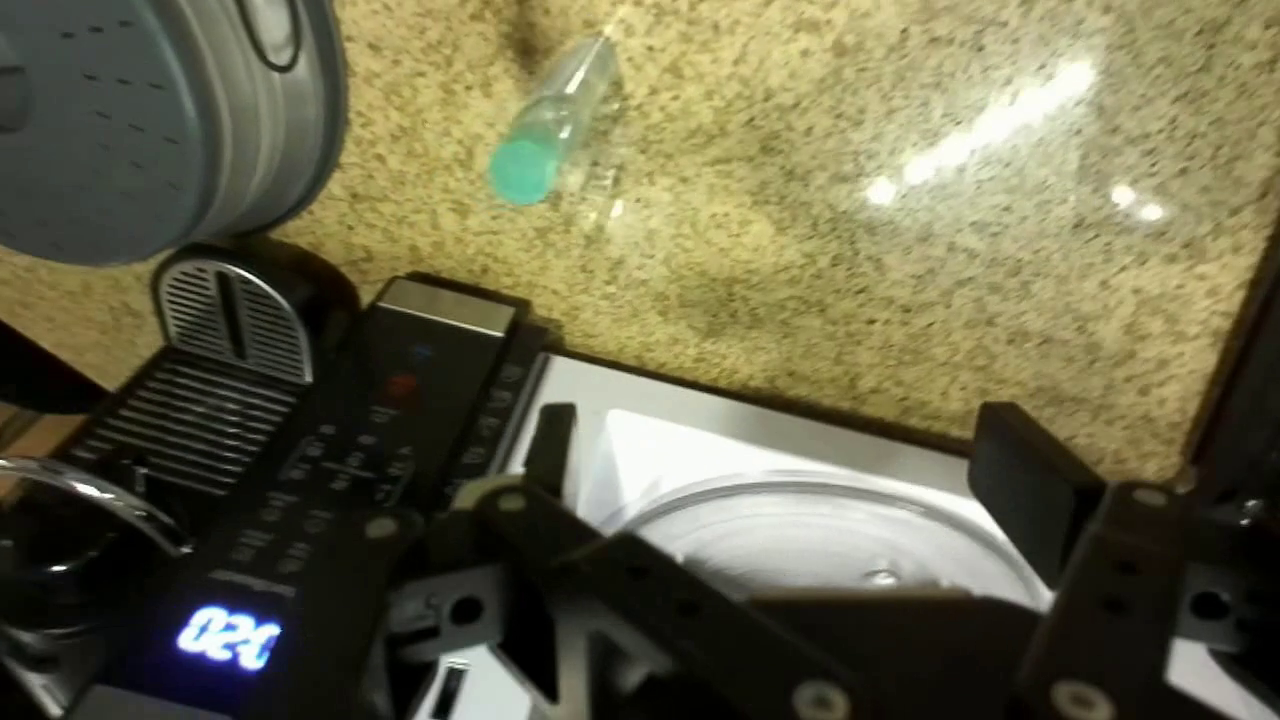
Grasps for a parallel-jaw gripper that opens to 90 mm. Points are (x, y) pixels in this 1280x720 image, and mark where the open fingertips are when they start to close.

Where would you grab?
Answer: [[493, 96], [595, 170]]

